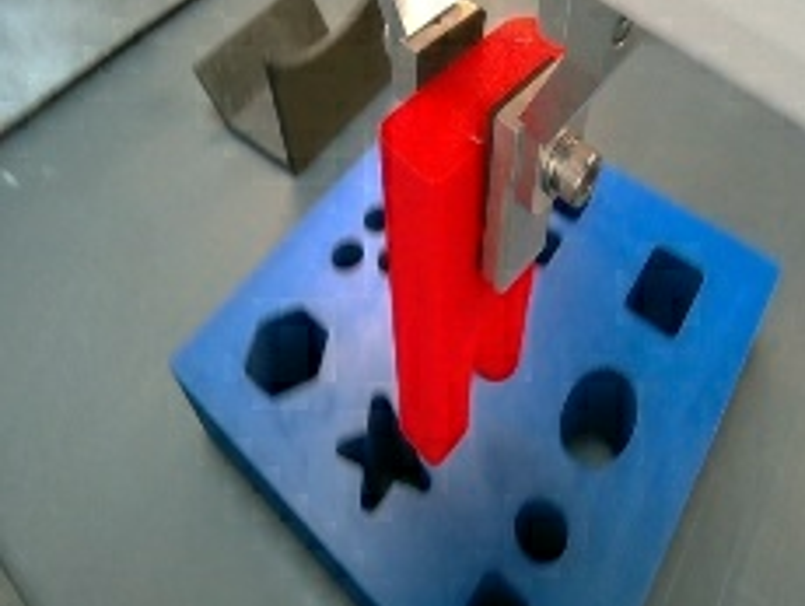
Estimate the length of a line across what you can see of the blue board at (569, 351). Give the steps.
True size ~ 23.3 cm
Endpoints: (349, 586), (694, 219)
Size in the image = sqrt((694 - 349)**2 + (586 - 219)**2) = 504 px
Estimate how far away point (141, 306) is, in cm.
36.0
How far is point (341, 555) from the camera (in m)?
0.23
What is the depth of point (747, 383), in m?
0.31
